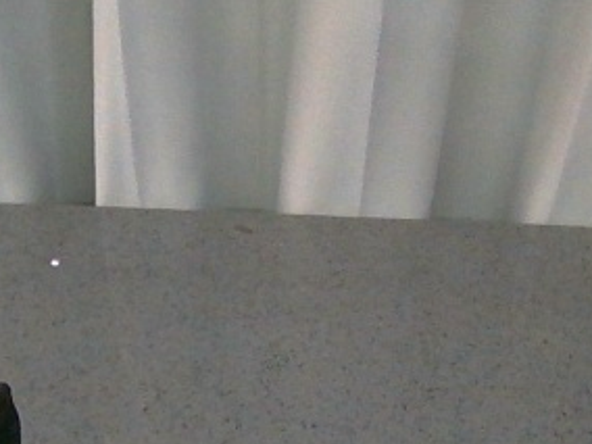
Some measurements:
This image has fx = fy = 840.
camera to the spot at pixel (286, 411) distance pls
18.8 inches
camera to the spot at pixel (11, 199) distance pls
26.9 inches
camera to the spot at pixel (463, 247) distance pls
25.5 inches
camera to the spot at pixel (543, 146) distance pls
25.9 inches
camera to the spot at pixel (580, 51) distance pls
23.7 inches
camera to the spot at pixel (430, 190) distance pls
26.9 inches
